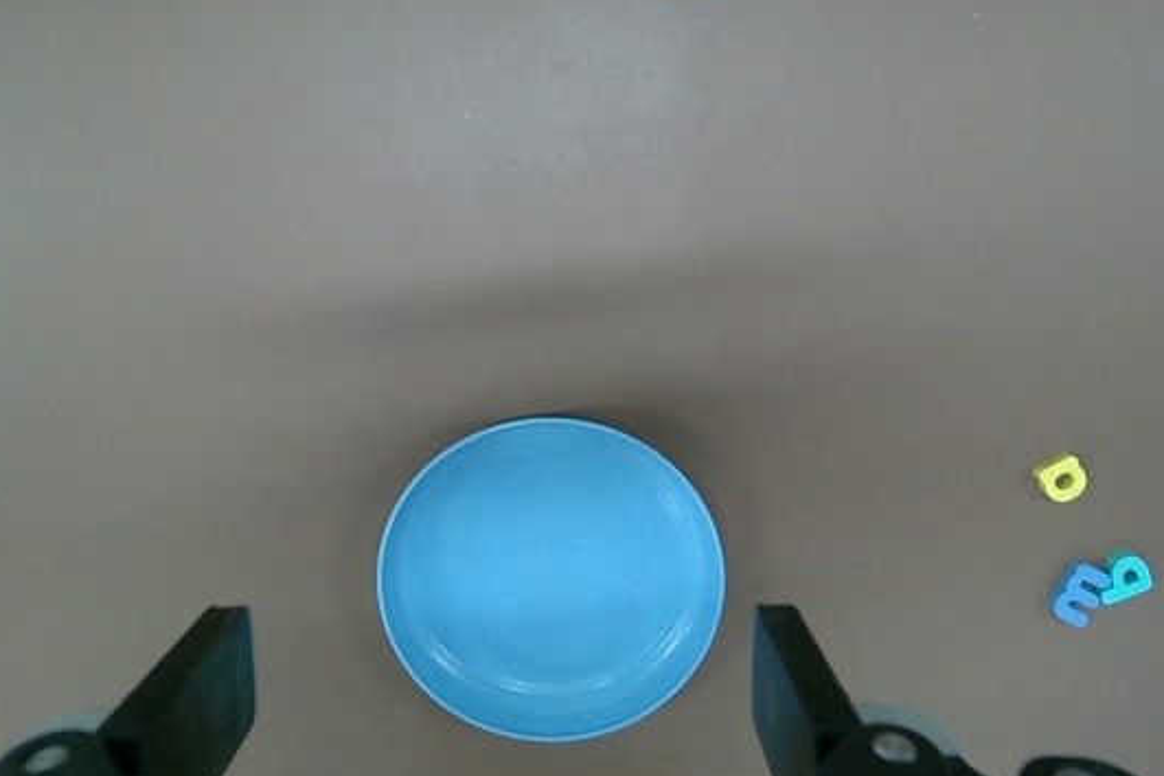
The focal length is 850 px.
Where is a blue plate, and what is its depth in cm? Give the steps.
Position in the image: (549, 566)
Endpoints: (378, 579), (724, 579)
Apparent size = 724 − 378 = 346 px
True size ≈ 20.0 cm
Distance from the camera = focal length × true size ÷ apparent size = 850 × 20.0 ÷ 346 = 49.1 cm
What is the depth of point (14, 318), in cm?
49.1
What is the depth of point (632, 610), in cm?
50.7
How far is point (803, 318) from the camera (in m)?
0.49
